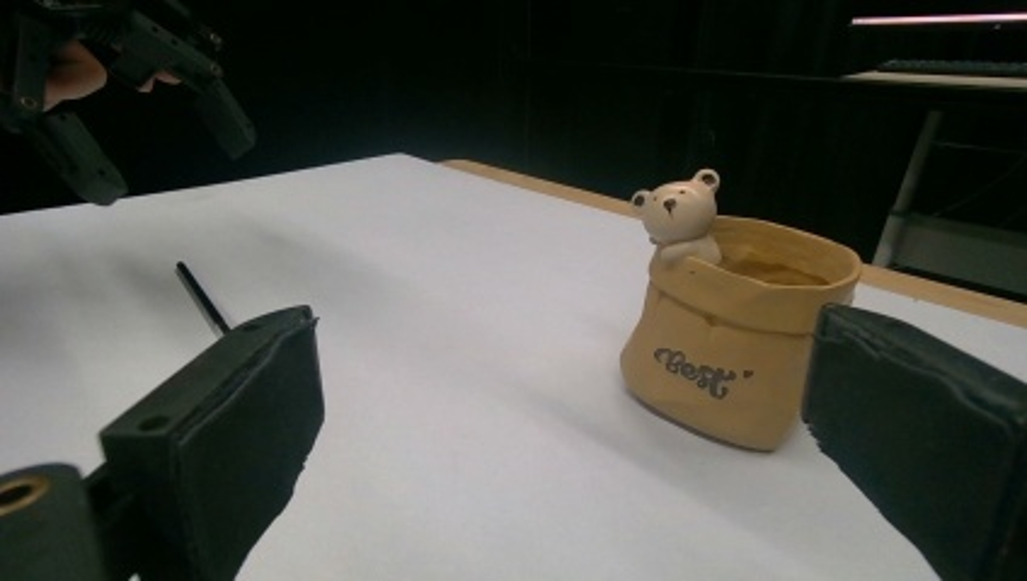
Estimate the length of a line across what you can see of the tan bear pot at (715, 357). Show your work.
Actual span ~ 9.9 cm
Edge pixels: (700, 433), (769, 224)
Span in pixels = sqrt((769 - 700)**2 + (433 - 224)**2) = 220 px
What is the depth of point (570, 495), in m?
0.198
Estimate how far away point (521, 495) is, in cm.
19.8
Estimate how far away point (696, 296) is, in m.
0.204
